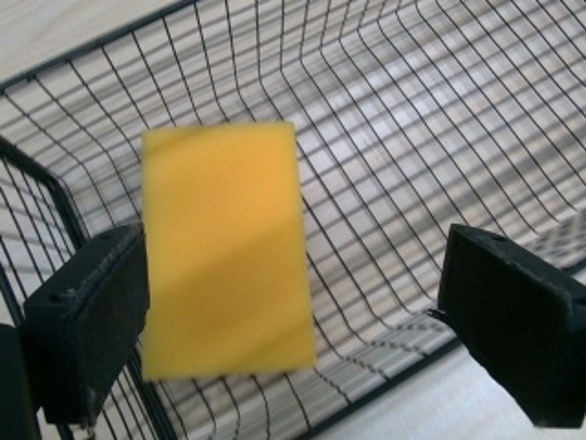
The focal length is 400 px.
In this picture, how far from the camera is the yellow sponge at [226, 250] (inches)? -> 6.4 in.
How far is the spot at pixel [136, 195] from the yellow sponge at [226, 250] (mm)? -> 70 mm.
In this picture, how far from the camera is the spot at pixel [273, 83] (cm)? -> 22.0 cm.
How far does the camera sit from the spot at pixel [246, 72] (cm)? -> 22.1 cm.
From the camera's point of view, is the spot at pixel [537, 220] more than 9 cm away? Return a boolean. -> True
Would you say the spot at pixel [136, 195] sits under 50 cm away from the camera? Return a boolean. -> True
